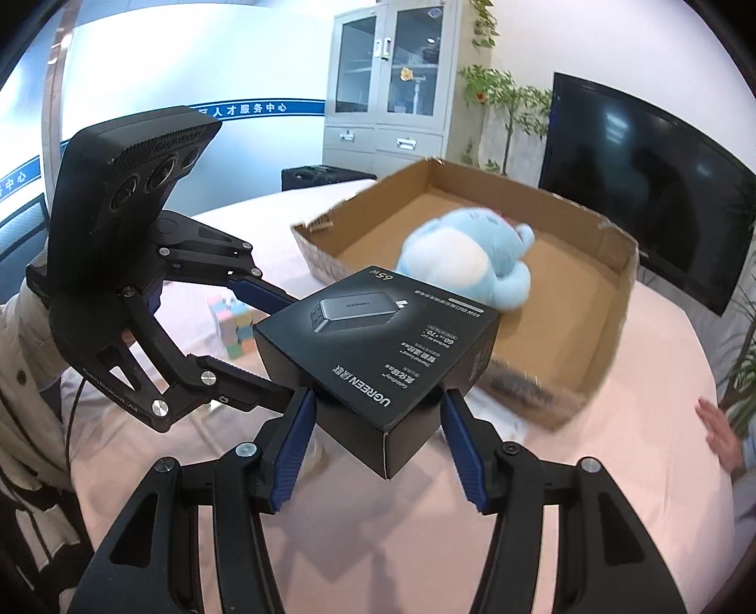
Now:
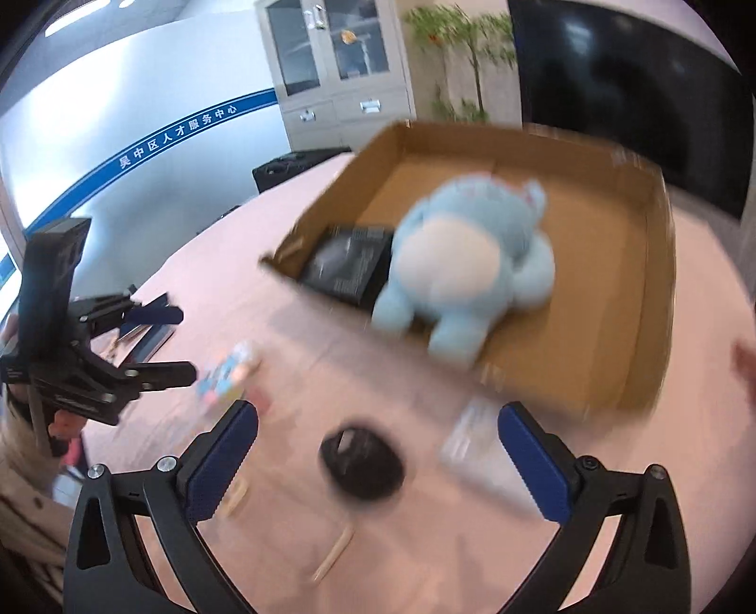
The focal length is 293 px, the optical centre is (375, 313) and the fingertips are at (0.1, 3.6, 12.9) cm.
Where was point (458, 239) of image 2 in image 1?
[457, 244]
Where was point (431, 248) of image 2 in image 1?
[437, 245]
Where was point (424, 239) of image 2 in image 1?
[431, 240]
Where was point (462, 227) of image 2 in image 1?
[463, 237]
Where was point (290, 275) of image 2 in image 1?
[315, 248]
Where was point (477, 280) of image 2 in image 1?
[467, 273]
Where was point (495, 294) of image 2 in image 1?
[479, 287]
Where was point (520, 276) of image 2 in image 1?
[501, 284]
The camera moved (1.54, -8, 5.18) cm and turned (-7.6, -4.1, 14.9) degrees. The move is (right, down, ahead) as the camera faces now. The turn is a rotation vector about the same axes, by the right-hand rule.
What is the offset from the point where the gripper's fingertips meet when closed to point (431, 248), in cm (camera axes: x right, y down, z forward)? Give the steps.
Same point in image 1: (437, 245)
Lens distortion: small
Corrected for the turn = (437, 245) rotated by (7.6, 4.1, -14.9) degrees = (436, 184)
Parallax in y = 184 − 248 = -64 px
Pixels from centre = 184 − 313 = -129 px
Depth = (focal length × move down − pixels from centre × move ahead) / parallax = (293 × (-8) − (-129) × 5.18) / (-64) = (-2344 − (-668.22)) / (-64) = -1675.78 / (-64) = 26.2 cm
Right of the camera ≈ 5.1 cm
Down from the camera ≈ -6.0 cm
Offset = (right, down, depth) − fingertips = (5.1, -6.0, 26.2) − (0.1, 3.6, 12.9) = (5.0, -9.6, 13.3) cm
Between the fingers? no
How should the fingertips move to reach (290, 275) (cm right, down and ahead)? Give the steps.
Same point in image 1: (315, 248)
Lens distortion: small
Corrected for the turn = (315, 248) rotated by (7.6, 4.1, -14.9) degrees = (315, 223)
Parallax in y = 223 − 275 = -52 px
Pixels from centre = 223 − 313 = -90 px
Depth = (focal length × move down − pixels from centre × move ahead) / parallax = (293 × (-8) − (-90) × 5.18) / (-52) = (-2344 − (-466.2)) / (-52) = -1877.8 / (-52) = 36.1 cm
Right of the camera ≈ -10.9 cm
Down from the camera ≈ -4.9 cm
Offset = (right, down, depth) − fingertips = (-10.9, -4.9, 36.1) − (0.1, 3.6, 12.9) = (-11.0, -8.5, 23.2) cm
Between the fingers? no
